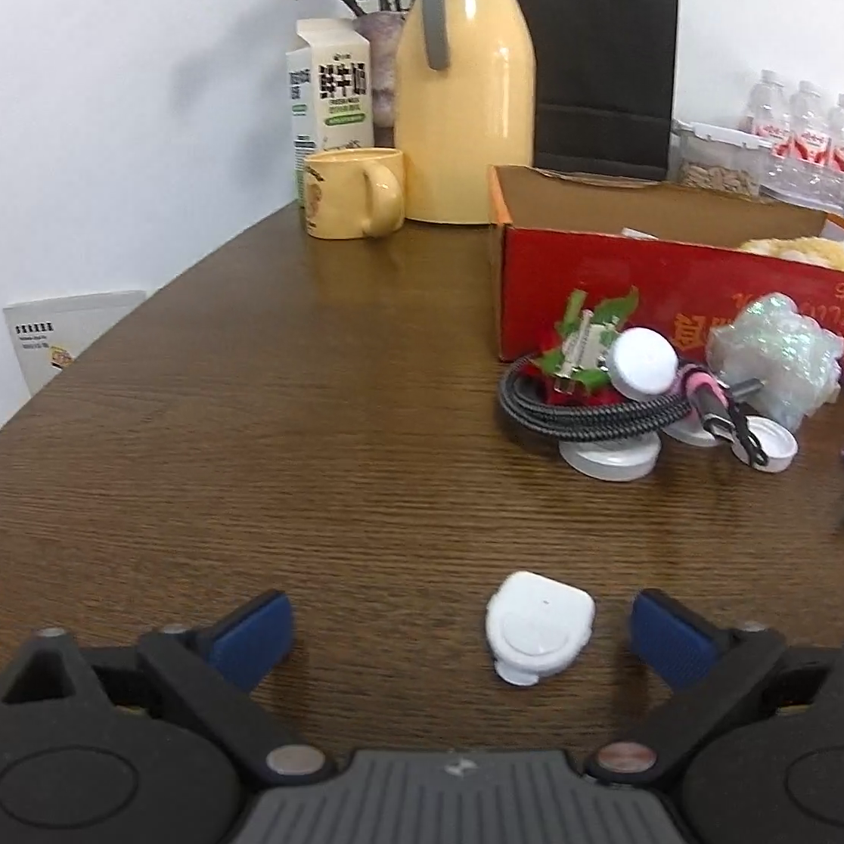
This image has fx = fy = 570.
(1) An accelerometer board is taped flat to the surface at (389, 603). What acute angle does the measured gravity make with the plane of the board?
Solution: 90 degrees
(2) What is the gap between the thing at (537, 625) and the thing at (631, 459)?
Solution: 7 centimetres
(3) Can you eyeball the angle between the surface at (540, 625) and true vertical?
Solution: 79 degrees
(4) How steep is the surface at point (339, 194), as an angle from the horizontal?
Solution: 89 degrees
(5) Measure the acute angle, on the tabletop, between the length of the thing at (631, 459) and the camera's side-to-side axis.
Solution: 1 degree
